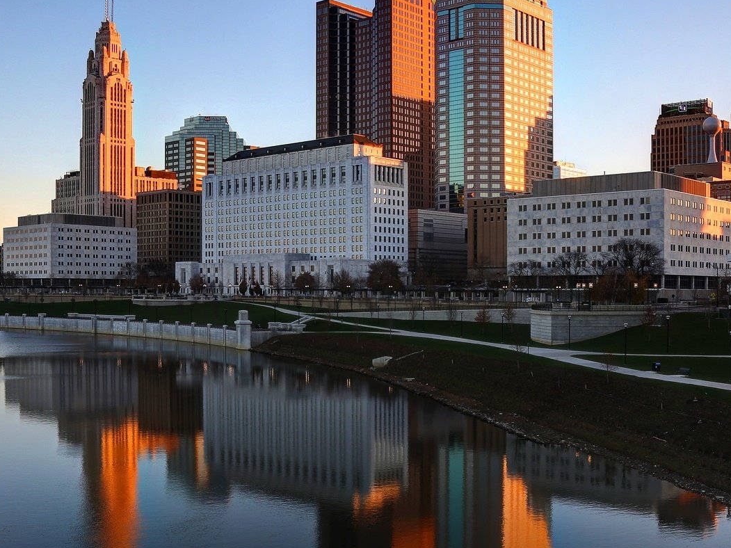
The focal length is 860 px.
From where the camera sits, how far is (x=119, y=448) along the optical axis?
4072 cm

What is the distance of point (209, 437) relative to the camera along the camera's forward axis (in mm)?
43682

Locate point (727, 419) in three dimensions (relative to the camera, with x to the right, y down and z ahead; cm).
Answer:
(1563, 632, 3722)

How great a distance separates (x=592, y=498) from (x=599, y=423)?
11322 mm

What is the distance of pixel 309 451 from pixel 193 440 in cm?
659

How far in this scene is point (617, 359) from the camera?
55.7 meters

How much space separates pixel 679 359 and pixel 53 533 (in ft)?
132

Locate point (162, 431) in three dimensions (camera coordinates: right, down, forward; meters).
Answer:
(-10.70, 8.34, 45.29)

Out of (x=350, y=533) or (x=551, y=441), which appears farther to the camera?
(x=551, y=441)

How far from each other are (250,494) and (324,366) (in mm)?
43324

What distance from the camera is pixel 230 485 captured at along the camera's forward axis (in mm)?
33695

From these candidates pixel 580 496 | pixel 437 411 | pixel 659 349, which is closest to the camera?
pixel 580 496

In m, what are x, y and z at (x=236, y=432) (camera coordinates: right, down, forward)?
(-6.75, 8.32, 44.84)

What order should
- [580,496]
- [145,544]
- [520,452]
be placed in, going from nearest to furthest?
[145,544] < [580,496] < [520,452]

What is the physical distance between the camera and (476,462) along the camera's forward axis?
37594mm

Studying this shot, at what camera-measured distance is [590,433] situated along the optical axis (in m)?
40.7

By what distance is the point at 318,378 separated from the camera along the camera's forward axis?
67642mm

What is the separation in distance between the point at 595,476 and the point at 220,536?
15661 mm

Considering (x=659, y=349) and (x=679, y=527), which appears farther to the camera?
(x=659, y=349)

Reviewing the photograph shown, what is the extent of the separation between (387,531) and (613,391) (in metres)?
21.6

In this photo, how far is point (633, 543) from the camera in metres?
26.2

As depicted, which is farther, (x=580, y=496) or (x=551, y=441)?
(x=551, y=441)

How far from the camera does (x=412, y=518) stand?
29294mm
